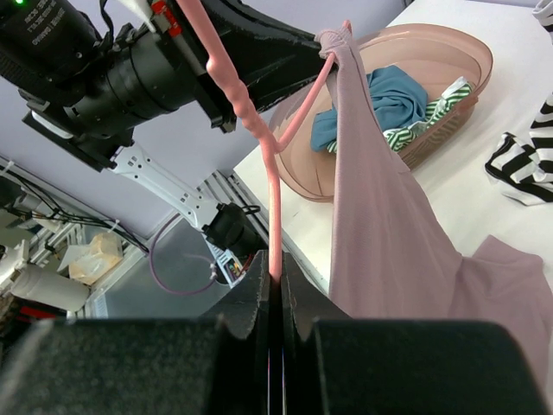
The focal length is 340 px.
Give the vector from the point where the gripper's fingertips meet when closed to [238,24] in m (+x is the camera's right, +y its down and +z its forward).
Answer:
(-0.025, -0.138, 0.064)

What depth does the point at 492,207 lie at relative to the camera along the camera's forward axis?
53.9 centimetres

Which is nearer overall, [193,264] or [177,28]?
[177,28]

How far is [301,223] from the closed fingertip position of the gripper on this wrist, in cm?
57.1

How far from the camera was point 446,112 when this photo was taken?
22.83 inches

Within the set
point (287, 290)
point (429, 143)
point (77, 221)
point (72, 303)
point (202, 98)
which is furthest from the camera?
point (72, 303)

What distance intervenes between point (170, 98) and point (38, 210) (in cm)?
71.2

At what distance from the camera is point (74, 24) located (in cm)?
21.9

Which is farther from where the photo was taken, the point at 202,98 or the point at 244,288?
the point at 202,98

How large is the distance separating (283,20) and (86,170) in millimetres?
592

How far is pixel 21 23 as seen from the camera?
198 millimetres

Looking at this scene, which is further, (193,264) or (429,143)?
(193,264)

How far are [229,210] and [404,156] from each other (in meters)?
0.335

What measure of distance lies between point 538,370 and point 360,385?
526mm

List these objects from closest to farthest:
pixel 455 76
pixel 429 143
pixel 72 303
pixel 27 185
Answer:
pixel 429 143, pixel 455 76, pixel 27 185, pixel 72 303

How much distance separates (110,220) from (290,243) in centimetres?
49.6

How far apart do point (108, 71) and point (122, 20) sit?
53.0 centimetres

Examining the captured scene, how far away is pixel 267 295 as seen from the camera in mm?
93

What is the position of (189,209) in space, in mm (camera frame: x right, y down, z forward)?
(-164, -3, 616)

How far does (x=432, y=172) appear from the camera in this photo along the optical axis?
2.050 feet

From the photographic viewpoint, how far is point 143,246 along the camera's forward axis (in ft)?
3.039

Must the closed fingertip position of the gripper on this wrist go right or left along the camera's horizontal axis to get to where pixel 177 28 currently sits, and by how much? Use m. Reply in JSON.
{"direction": "left", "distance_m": 0.060}

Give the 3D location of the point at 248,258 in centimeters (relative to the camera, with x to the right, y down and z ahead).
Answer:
(-6.9, 10.2, 73.7)

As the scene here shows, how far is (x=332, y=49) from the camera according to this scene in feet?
0.770

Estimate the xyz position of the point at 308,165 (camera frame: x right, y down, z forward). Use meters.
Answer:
(0.063, -0.099, 0.739)

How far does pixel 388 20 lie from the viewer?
0.963 metres

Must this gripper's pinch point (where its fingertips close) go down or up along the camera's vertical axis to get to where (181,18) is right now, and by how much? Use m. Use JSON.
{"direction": "up", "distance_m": 0.134}
